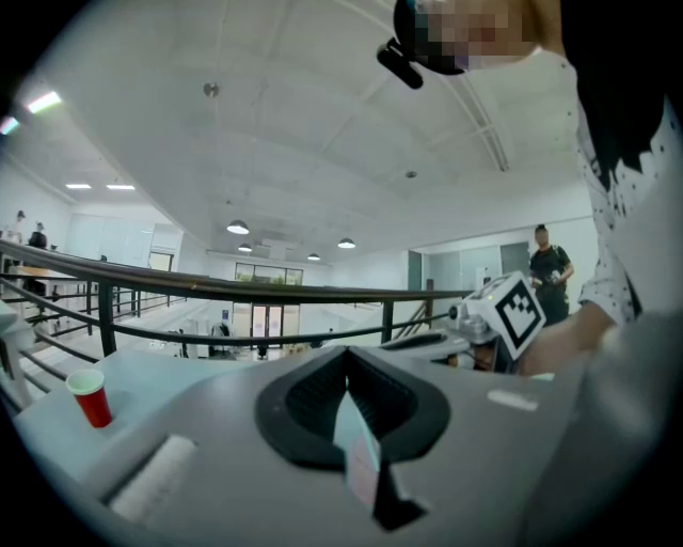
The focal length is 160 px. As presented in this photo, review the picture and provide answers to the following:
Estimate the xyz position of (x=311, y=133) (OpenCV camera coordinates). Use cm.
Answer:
(-61.6, -269.8, 255.1)

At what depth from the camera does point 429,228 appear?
4.233m

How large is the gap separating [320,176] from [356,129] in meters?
1.653

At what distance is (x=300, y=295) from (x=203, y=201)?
5.795 m

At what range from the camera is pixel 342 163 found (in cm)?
342.0

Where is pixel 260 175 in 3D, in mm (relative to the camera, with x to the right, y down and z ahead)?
(-2187, -2547, 3675)

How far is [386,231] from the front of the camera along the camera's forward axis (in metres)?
5.532

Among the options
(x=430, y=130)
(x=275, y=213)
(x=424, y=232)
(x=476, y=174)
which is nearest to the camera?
(x=430, y=130)

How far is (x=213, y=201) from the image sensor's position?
14.387ft

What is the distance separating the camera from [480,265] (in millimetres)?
4410

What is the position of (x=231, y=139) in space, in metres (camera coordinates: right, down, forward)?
(-2.325, -2.741, 2.383)

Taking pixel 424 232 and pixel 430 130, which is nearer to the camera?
pixel 430 130

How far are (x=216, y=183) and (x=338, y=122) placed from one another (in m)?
3.817

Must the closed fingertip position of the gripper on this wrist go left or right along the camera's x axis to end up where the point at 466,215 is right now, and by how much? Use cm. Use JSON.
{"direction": "right", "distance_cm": 311.6}

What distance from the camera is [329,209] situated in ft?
17.510

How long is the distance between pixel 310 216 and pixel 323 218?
534mm

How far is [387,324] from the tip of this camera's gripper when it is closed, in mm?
987

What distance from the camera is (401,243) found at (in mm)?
5058

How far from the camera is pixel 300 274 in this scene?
7003mm

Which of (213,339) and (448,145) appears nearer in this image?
(213,339)

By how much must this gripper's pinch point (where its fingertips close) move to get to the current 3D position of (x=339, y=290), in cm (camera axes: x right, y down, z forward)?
(-2.1, 4.2, 67.2)

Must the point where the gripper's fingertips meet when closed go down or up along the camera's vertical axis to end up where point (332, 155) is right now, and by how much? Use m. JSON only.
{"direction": "up", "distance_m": 2.648}

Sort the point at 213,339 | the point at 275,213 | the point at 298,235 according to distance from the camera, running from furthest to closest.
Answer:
the point at 298,235 → the point at 275,213 → the point at 213,339

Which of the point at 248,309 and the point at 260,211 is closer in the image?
the point at 260,211

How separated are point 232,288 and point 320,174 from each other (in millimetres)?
4148

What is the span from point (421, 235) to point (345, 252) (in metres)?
3.696

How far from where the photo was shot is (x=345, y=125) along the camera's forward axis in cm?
238.0
